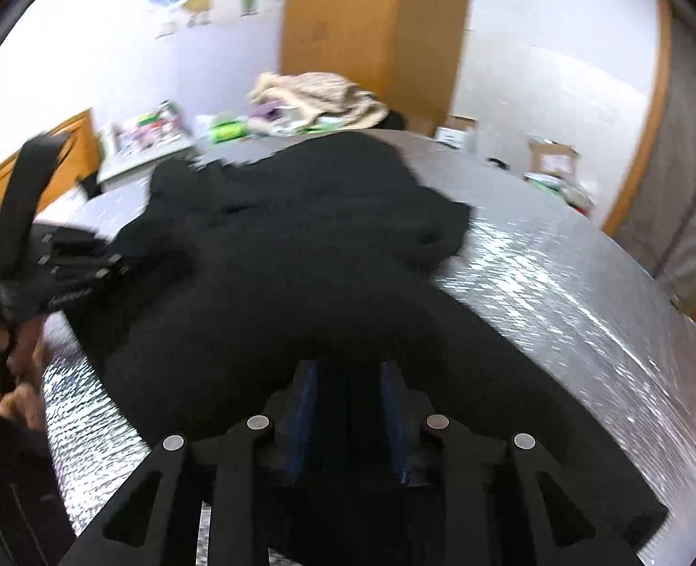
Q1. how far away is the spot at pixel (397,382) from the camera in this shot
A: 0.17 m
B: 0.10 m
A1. B

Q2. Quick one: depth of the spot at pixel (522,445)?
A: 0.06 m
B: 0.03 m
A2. A

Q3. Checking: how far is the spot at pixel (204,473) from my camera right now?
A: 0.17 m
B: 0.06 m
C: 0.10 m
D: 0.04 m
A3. B

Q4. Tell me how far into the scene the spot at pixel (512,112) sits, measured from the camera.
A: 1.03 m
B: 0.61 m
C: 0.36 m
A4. A

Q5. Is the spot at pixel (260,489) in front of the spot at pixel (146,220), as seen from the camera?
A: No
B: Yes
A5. B

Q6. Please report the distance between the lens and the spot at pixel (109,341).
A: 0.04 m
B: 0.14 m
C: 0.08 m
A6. B

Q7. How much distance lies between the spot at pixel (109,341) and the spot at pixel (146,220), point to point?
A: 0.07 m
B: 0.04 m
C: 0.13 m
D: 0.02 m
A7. C

